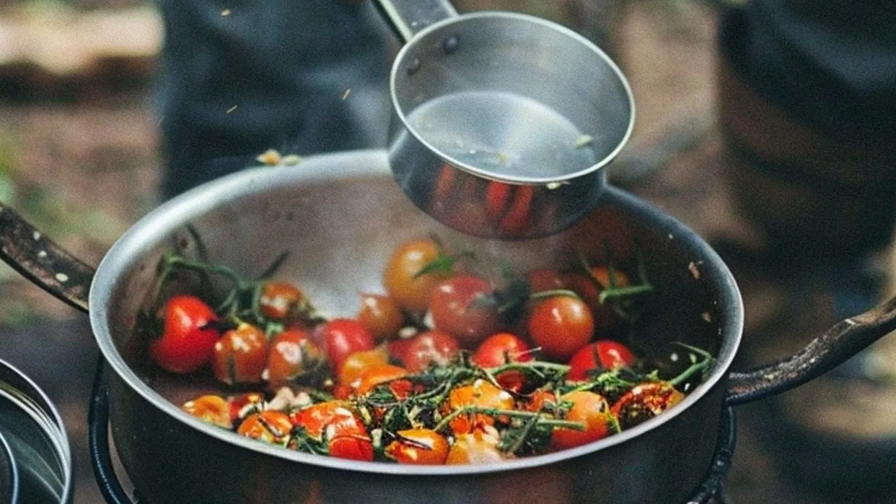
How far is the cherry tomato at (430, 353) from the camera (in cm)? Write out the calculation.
Opposite edges: (400, 360), (456, 339)
Physical size ≈ 2.7 cm
Size in the image = √((456 − 400)² + (360 − 339)²) = 60 px
Focal length ≈ 2510 px
Depth = focal length × physical size ÷ size in the image = 2510 × 2.7 ÷ 60 = 113.0 cm
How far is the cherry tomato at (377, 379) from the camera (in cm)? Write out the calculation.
Opposite edges: (336, 388), (409, 388)
Physical size ≈ 3.1 cm
Size in the image = 409 − 336 = 73 px
Depth = focal length × physical size ÷ size in the image = 2510 × 3.1 ÷ 73 = 106.6 cm
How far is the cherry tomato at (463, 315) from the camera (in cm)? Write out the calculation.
Opposite edges: (464, 274), (464, 347)
Physical size ≈ 3.3 cm
Size in the image = 347 − 274 = 73 px
Depth = focal length × physical size ÷ size in the image = 2510 × 3.3 ÷ 73 = 113.5 cm
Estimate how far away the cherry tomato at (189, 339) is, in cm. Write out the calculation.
Opposite edges: (185, 294), (185, 373)
Physical size ≈ 3.5 cm
Size in the image = 373 − 294 = 79 px
Depth = focal length × physical size ÷ size in the image = 2510 × 3.5 ÷ 79 = 111.2 cm
